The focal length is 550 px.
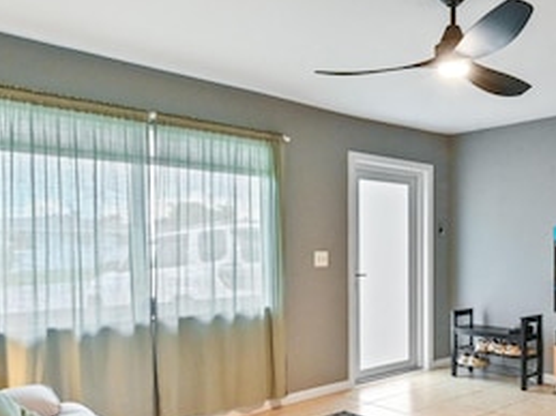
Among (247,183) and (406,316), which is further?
(406,316)

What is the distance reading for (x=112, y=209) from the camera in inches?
149

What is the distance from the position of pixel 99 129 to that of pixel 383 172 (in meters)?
2.40

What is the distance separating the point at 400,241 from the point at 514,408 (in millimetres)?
2023

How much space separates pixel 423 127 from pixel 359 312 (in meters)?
1.87

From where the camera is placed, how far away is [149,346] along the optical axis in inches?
152

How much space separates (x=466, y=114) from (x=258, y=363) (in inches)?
105

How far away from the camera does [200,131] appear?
408 cm

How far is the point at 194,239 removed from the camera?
13.2 feet

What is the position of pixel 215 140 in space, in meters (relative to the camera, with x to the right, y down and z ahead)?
(-0.36, -0.45, 4.14)

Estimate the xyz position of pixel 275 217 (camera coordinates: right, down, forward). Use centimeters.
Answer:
(3, 8, 431)

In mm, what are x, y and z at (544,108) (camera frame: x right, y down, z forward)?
(2189, -846, 4241)

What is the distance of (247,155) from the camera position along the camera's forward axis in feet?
14.0

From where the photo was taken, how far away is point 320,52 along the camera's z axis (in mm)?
3412

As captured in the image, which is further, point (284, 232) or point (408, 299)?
point (408, 299)

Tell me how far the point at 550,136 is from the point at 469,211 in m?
1.12

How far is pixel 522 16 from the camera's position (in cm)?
198

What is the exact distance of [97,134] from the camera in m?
3.78

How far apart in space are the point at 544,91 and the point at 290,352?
9.21 feet

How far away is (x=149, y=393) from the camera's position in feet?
12.6

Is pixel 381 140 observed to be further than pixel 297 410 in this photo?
Yes
